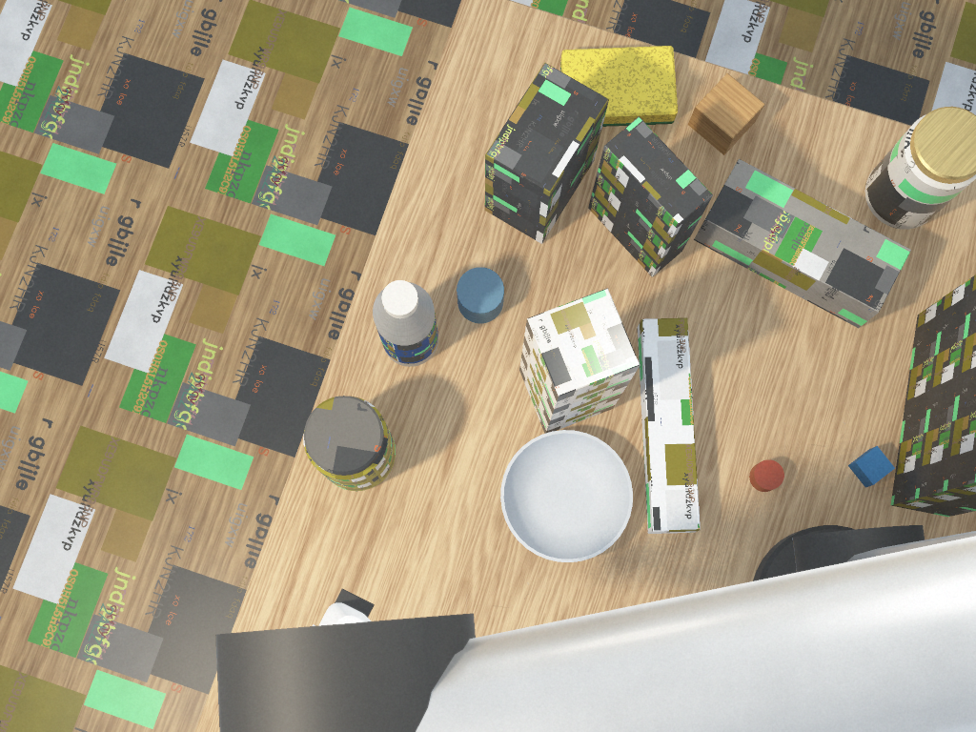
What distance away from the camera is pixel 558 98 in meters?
1.138

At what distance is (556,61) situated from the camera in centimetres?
131.4

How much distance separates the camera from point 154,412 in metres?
2.011

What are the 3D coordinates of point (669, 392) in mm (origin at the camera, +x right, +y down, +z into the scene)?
(168, 24, 1213)

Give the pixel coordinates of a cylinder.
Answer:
(480,294)

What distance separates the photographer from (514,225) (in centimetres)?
127.3

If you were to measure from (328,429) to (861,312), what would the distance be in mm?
505

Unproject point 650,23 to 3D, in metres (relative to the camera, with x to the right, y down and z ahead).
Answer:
(0.264, -0.557, 2.134)

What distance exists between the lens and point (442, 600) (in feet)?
3.983

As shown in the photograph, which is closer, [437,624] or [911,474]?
[437,624]

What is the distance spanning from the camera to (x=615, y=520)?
1.209m

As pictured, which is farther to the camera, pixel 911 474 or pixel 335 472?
pixel 911 474

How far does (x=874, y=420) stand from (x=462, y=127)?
1.607 feet

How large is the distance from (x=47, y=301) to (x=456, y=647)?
5.516ft

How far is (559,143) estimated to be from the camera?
3.709 feet

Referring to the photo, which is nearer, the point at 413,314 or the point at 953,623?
the point at 953,623

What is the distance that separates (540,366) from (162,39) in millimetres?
1313

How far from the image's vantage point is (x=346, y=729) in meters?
0.486
